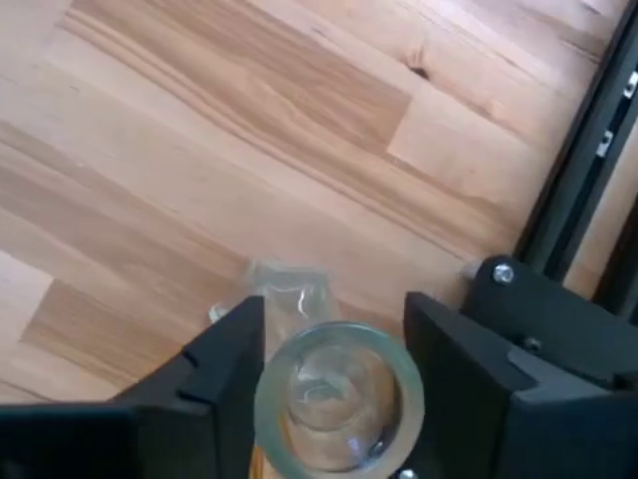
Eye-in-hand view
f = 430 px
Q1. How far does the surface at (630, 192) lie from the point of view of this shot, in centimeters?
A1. 24

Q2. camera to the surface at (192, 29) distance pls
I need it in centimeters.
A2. 21

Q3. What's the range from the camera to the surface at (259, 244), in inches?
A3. 8

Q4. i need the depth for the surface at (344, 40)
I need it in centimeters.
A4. 22

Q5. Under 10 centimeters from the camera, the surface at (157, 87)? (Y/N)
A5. N

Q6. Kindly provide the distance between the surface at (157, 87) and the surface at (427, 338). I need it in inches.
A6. 7

